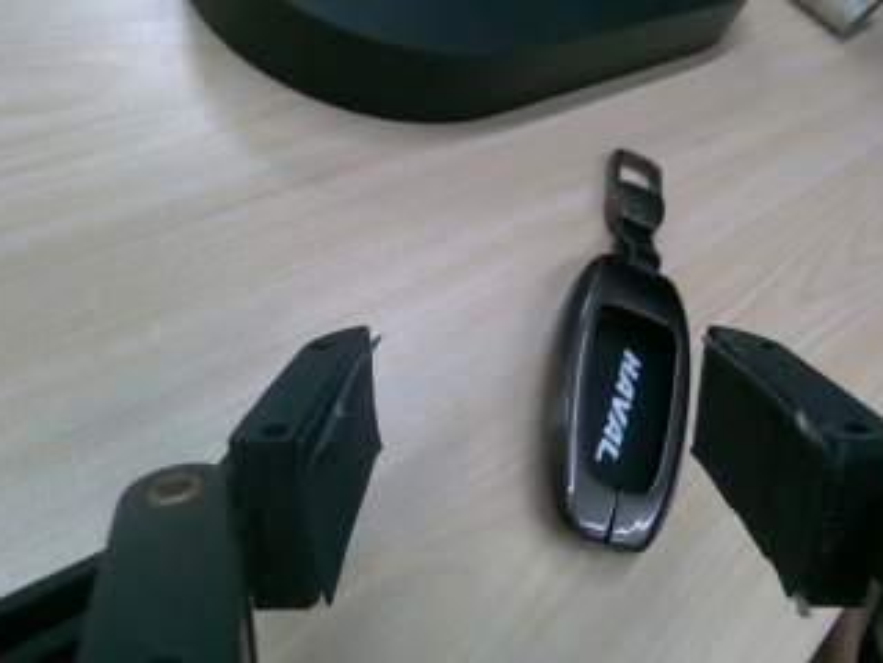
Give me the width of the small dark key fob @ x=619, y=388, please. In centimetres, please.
It's about 3.8 centimetres across.

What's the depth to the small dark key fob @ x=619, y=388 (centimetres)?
That's 16.3 centimetres.

